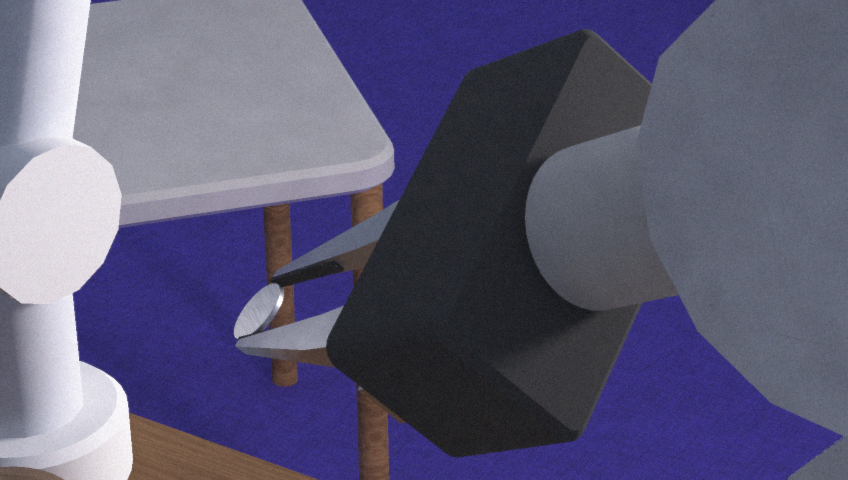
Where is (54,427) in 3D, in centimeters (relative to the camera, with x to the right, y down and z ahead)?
(-14.7, 7.5, 91.8)

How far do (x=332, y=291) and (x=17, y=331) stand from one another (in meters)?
1.788

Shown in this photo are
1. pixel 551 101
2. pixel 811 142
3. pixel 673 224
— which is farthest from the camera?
pixel 551 101

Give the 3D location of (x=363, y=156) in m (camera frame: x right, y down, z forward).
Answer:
(-0.052, -0.071, 1.964)

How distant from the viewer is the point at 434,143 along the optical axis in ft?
2.303

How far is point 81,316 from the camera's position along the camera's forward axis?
2636mm

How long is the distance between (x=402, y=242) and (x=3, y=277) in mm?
236

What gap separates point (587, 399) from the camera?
2.139ft

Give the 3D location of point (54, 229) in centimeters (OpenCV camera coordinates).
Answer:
(-13.9, -0.4, 86.8)

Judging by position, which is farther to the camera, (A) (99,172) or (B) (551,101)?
(A) (99,172)

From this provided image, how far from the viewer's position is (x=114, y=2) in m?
2.262

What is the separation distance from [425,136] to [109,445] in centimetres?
212.3

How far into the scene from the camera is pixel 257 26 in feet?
7.241

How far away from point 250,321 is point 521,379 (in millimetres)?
186

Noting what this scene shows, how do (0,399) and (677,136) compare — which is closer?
(677,136)

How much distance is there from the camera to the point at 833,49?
49.0cm

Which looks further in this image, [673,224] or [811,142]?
[673,224]

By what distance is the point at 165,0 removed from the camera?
226.5cm

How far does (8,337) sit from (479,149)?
28.7 cm

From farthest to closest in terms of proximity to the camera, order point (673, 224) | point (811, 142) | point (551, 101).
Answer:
point (551, 101) → point (673, 224) → point (811, 142)

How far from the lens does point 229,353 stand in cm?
256.1

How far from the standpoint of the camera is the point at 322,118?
2030 mm

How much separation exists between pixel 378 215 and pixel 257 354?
6.7 centimetres
